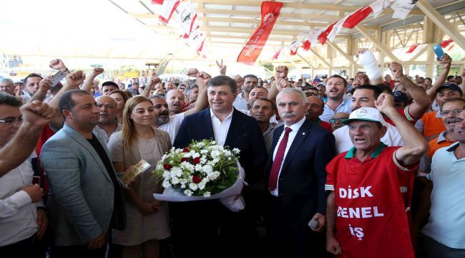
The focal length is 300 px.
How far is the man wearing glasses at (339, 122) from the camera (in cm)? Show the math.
Opposite edges: (330, 125), (349, 113)
Actual size ≈ 26.2 cm
Size in pixels = √((349 - 330)² + (125 - 113)²) = 22 px
Depth = focal length × actual size / size in pixels = 300 × 26.2 / 22 = 357.3 cm
